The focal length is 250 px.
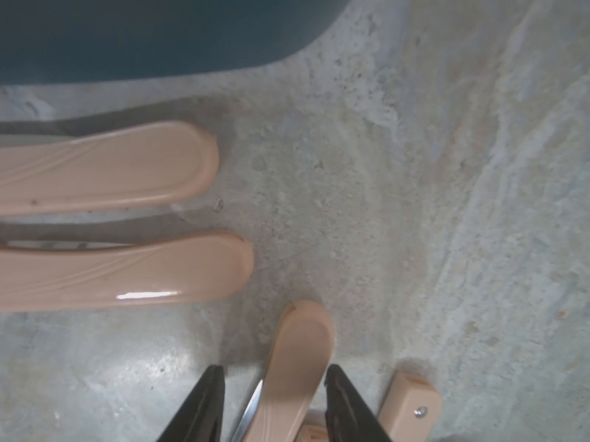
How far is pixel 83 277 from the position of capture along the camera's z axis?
7.5cm

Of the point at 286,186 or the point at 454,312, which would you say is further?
the point at 454,312

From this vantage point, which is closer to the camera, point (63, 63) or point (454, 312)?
point (63, 63)

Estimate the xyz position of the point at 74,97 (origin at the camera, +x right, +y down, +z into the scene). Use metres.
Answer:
(-0.070, -0.037, 0.074)

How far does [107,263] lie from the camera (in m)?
0.076

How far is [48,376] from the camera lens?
0.278ft

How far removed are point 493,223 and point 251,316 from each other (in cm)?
10.5

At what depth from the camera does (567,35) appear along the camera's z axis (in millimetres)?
101

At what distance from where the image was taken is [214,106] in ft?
0.272

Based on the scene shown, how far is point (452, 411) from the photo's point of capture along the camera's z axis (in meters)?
0.123

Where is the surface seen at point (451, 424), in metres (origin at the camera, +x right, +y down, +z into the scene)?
(0.076, 0.093, 0.124)

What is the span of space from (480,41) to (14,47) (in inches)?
5.86

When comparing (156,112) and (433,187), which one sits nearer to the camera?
(156,112)

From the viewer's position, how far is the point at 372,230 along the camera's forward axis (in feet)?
0.331

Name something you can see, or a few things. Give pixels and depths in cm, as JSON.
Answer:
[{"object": "blue box", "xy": [121, 34], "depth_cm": 7.1}]

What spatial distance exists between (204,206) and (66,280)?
1.95 inches

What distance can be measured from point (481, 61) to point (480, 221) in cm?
5.5

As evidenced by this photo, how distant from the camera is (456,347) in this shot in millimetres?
117
